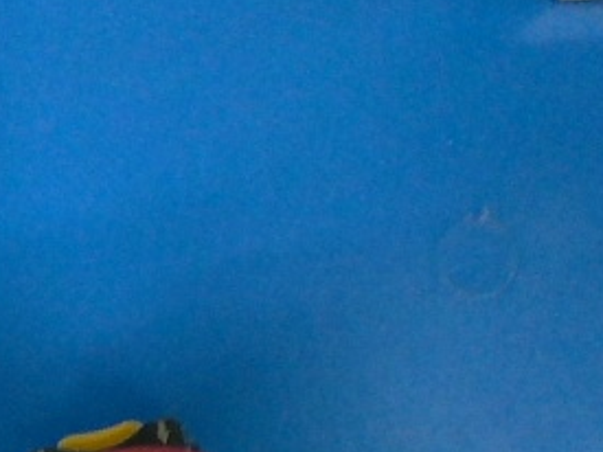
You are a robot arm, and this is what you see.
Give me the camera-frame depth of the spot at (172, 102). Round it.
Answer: 18cm.
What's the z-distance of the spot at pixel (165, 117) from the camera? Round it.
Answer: 18cm.
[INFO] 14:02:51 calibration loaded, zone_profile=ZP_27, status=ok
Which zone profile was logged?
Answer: ZP_27
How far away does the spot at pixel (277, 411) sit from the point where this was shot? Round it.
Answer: 17cm.
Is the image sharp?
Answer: No, it looks soft and grainy.
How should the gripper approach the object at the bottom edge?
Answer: Move the camera to bring the whole object into view before trying to grasp it.
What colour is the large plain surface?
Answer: Bright blue
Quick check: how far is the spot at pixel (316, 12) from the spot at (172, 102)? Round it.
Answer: 4cm.
